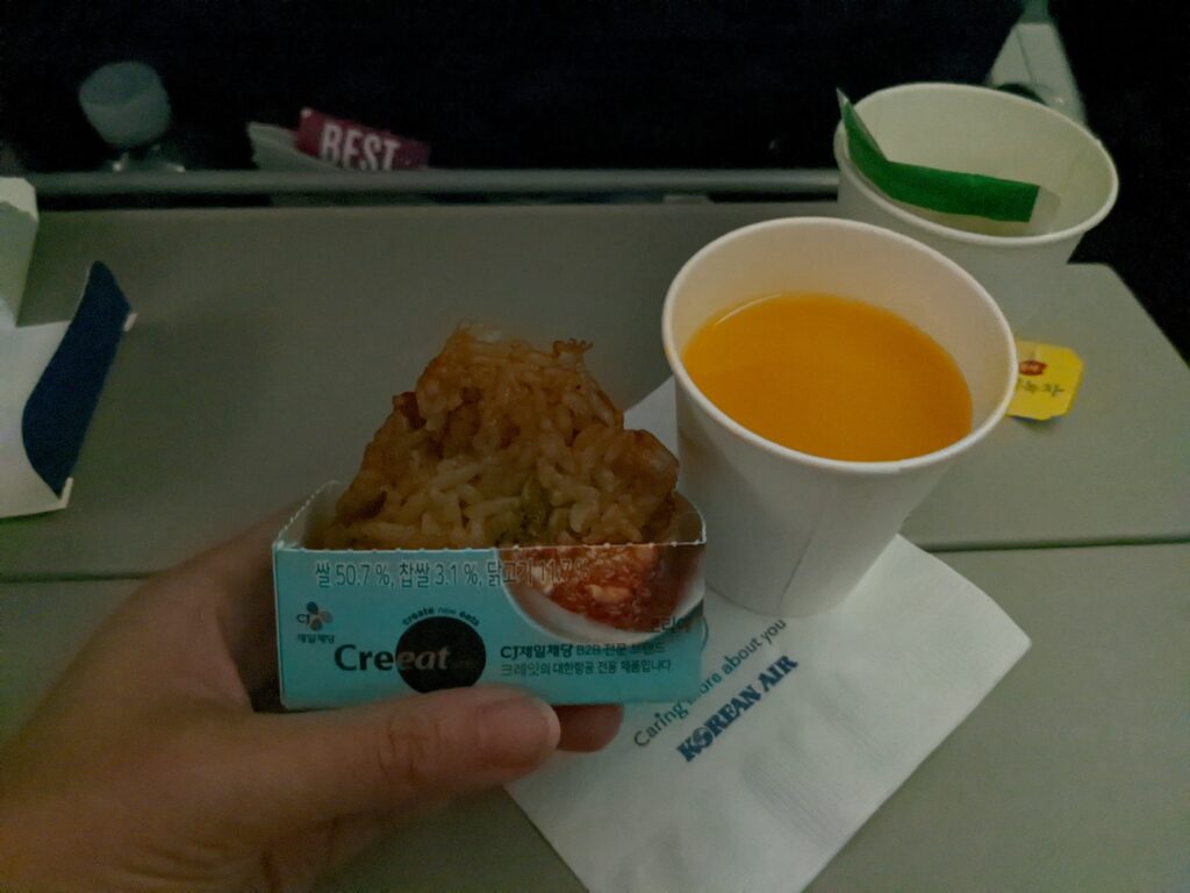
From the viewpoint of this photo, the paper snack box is 21.7 centimetres away.
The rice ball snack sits 23.1 centimetres from the camera.
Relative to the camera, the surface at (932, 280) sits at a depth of 26.1 centimetres.
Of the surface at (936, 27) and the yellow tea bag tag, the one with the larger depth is the surface at (936, 27).
